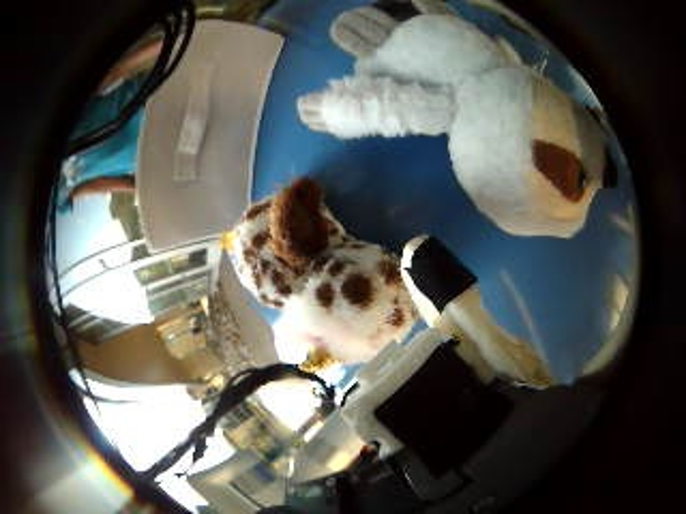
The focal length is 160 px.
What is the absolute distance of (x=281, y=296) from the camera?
0.284 ft

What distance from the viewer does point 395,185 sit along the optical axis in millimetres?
106

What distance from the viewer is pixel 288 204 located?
7.2cm

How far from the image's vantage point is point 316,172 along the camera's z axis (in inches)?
5.55

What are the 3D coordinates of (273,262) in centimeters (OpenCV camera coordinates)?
(-3.7, 0.5, 8.2)

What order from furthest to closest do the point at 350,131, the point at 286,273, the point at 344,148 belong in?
1. the point at 344,148
2. the point at 286,273
3. the point at 350,131

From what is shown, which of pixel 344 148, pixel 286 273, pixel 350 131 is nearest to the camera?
pixel 350 131

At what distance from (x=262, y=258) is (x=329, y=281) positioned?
4.0cm

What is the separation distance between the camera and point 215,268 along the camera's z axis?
2.968 m

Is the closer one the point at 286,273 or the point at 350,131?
the point at 350,131

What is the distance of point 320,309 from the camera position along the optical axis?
7.2 centimetres

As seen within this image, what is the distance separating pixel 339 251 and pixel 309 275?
0.065 ft

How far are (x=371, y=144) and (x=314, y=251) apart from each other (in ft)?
0.295

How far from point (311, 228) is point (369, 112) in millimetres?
59

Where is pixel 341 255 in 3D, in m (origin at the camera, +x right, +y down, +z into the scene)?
(0.000, 0.002, 0.081)

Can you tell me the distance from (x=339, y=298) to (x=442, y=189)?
91mm

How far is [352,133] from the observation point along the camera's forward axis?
6.3cm

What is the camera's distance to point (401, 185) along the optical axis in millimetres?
103

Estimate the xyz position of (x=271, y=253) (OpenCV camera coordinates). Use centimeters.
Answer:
(-3.8, 0.1, 8.2)

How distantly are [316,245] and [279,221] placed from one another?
2.3 centimetres

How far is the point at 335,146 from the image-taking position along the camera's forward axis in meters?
0.123

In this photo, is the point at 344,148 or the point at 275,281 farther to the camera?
the point at 344,148

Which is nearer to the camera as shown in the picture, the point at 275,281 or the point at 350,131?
the point at 350,131
